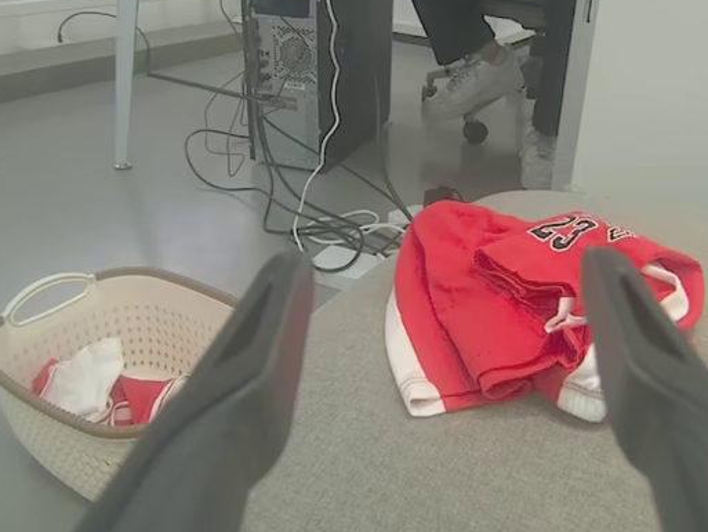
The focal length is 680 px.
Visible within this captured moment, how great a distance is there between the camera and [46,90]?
2.295m

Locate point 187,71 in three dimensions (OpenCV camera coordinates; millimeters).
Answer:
(-602, -713, 2558)

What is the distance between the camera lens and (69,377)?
2.732 feet

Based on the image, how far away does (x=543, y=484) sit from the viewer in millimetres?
299

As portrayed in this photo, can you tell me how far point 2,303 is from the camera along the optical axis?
120.2 centimetres

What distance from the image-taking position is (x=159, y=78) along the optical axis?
2.463m

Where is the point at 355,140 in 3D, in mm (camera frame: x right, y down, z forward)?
(5, -336, 1825)

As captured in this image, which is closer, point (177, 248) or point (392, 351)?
point (392, 351)

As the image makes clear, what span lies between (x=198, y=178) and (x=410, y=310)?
4.418 feet

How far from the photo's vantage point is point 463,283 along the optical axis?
0.396m

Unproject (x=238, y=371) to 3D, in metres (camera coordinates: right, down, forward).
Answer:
(-0.013, 0.012, 0.083)

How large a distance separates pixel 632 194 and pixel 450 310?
0.611 metres

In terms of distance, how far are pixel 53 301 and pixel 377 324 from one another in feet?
2.885

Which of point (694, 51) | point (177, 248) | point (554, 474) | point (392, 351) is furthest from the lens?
point (177, 248)

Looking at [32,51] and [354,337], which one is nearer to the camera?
[354,337]

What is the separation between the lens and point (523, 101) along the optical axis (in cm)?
193.9

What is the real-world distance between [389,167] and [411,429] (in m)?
1.462

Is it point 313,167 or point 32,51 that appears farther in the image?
point 32,51

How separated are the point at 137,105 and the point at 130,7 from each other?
0.743m

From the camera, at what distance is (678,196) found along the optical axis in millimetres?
853

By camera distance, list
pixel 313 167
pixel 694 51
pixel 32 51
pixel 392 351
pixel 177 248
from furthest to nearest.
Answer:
pixel 32 51 > pixel 313 167 > pixel 177 248 > pixel 694 51 > pixel 392 351

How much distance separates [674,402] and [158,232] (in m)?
1.420

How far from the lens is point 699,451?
0.065m
